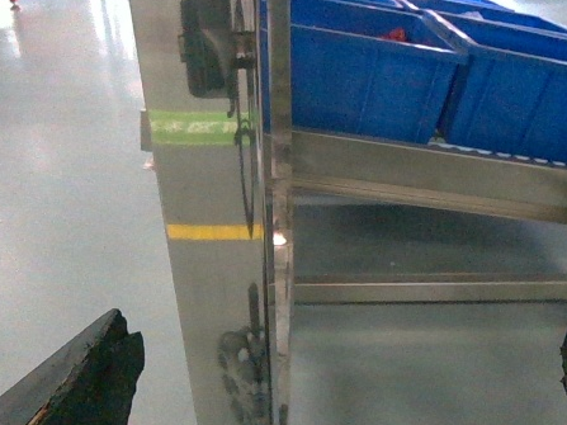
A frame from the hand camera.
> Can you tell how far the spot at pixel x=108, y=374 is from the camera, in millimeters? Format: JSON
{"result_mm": 88}
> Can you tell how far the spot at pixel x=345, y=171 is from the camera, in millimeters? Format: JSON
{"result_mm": 851}
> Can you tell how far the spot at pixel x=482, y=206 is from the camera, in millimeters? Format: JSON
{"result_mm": 882}
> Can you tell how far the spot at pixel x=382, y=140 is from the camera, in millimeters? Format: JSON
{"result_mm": 832}
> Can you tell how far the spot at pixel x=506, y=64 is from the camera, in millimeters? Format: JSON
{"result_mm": 804}
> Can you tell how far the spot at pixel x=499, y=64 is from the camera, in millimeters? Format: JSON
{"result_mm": 803}
